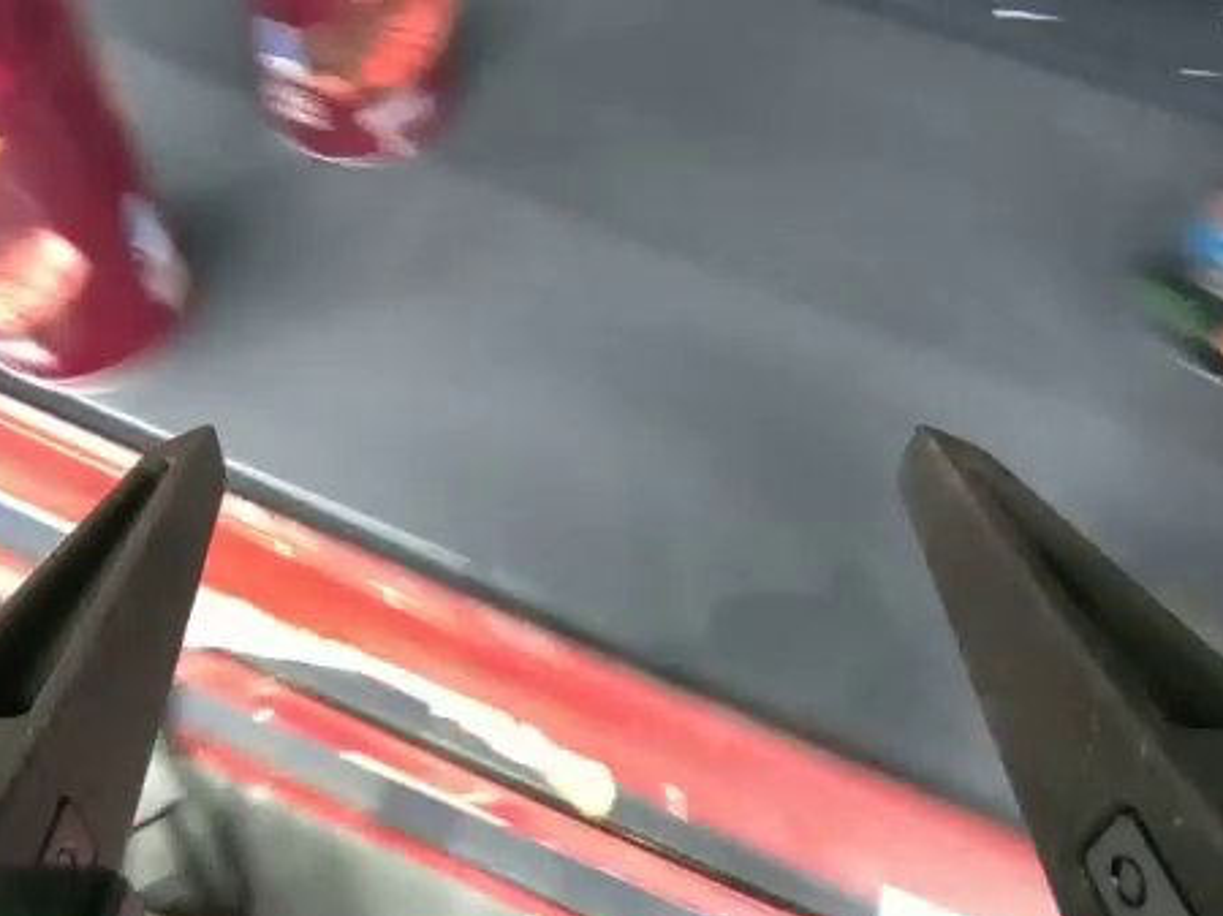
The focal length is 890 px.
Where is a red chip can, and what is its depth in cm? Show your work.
Position in the image: (357, 63)
Edges: (262, 82), (452, 82)
Apparent span = 452 − 262 = 190 px
True span ≈ 6.6 cm
Distance = focal length × true span ÷ apparent span = 890 × 6.6 ÷ 190 = 30.9 cm
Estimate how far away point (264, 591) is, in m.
0.26
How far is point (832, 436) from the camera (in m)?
0.27
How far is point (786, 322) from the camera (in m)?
0.29
